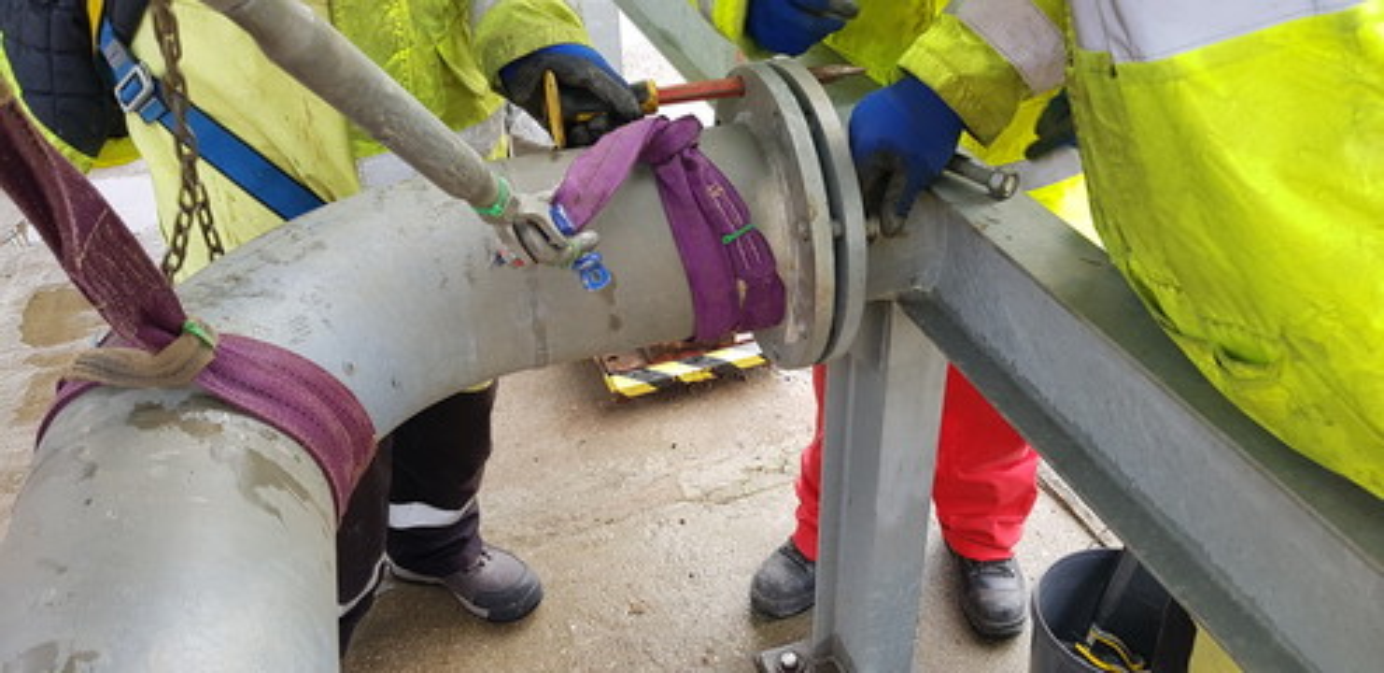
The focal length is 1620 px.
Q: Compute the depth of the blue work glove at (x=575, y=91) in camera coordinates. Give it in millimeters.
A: I'd say 2021 millimeters.
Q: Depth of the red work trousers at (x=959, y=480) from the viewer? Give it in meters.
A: I'd estimate 2.781 meters.
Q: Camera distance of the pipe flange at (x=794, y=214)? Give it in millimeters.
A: Approximately 1817 millimeters.
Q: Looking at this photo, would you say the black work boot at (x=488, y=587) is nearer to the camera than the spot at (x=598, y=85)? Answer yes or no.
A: No.
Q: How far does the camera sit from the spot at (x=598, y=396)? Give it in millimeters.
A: About 3388 millimeters.
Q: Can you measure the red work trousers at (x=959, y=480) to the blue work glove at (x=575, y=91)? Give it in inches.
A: They're about 44.1 inches apart.
